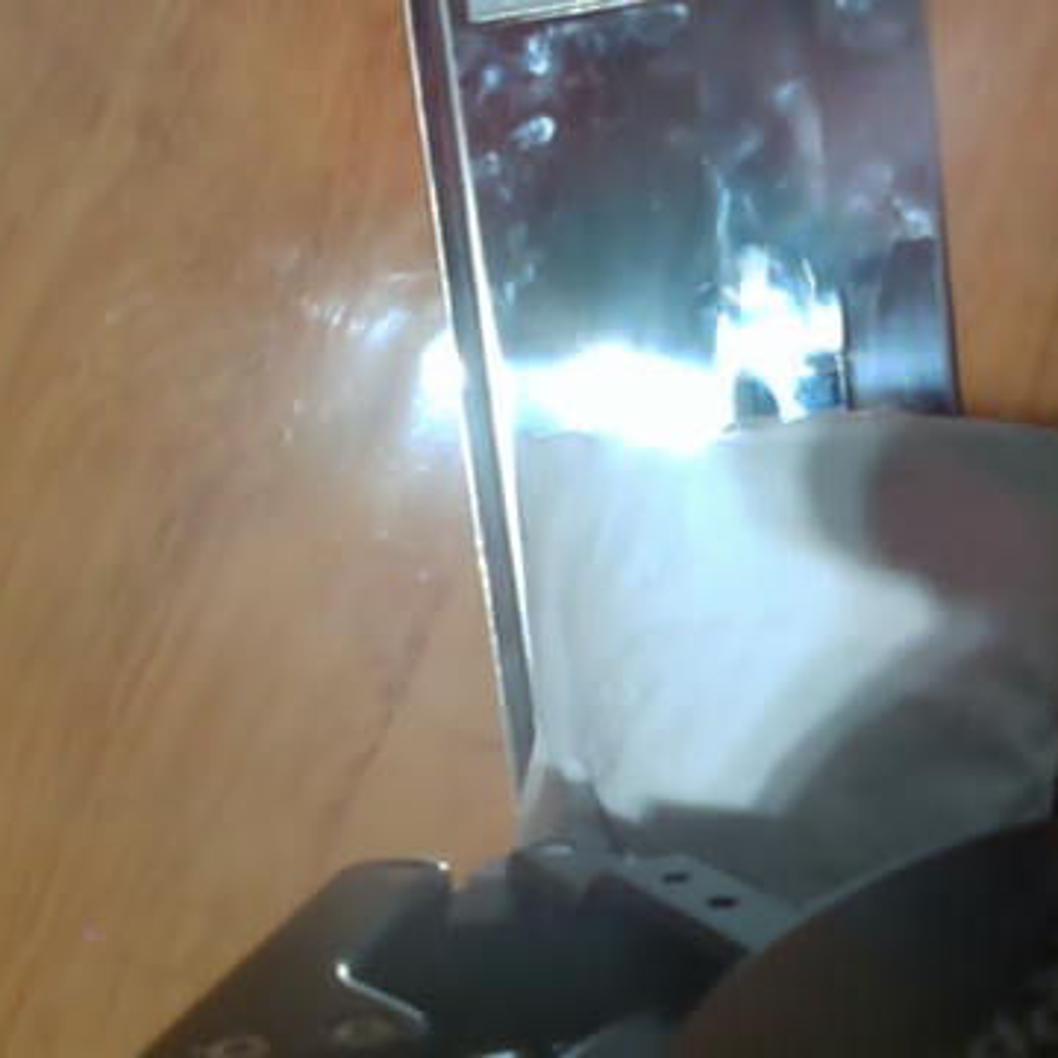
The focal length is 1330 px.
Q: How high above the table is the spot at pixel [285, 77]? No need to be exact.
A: Approximately 0.00 m.
